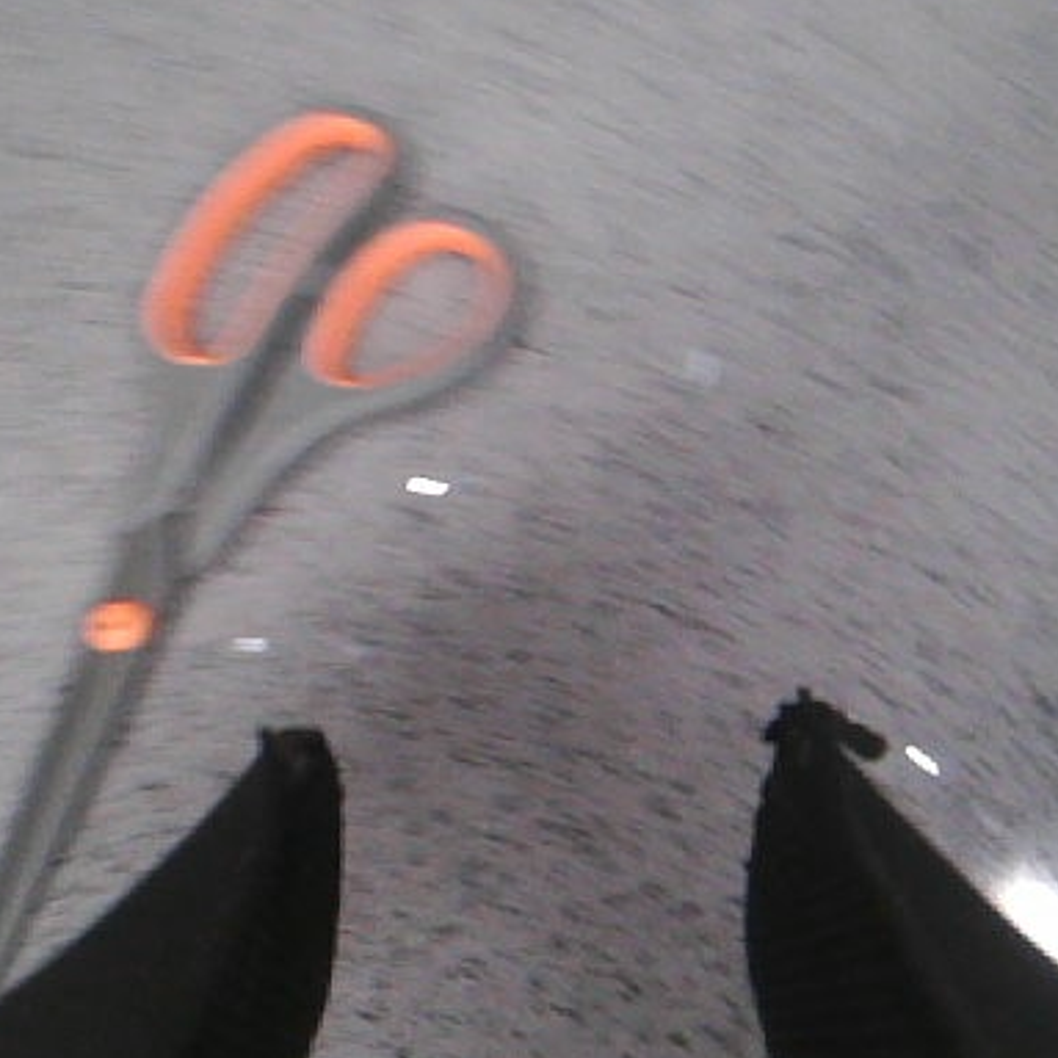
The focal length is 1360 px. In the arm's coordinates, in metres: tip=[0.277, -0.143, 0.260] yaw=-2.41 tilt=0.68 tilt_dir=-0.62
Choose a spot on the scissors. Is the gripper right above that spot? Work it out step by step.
Scissors: at (258, 388)
Going straight down, the gripper lands at: (653, 859)
Error right in the picture ≈ -0.086 m
Error up in the picture ≈ 0.095 m
Picture right, in the arm's axes = (cos(yaw), sin(yaw)) = (cos(-2.41), sin(-2.41)) = (-0.744, -0.668)
Picture up, in the arm's axes = (-sin(yaw), cos(yaw)) = (0.668, -0.744)
Move = error right * picture right + error up * picture up = -0.086 * (-0.744, -0.668) + 0.095 * (0.668, -0.744) = (0.127, -0.013) m
New position = tip + move = (0.277, -0.143) + (0.127, -0.013) = (0.404, -0.156) m
Distance to move = sqrt(0.127^2 + (-0.013)^2) = 0.128 m
Lined up (within 0.02 m)? 0.128 >= 0.02, so no
